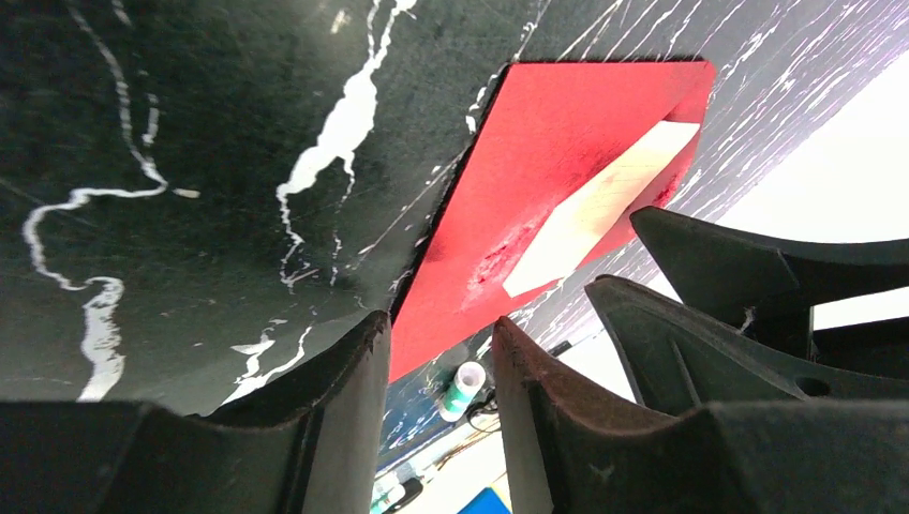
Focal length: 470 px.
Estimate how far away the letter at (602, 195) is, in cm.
22.6
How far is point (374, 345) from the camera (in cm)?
11.5
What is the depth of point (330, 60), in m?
0.073
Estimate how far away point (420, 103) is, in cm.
9.3
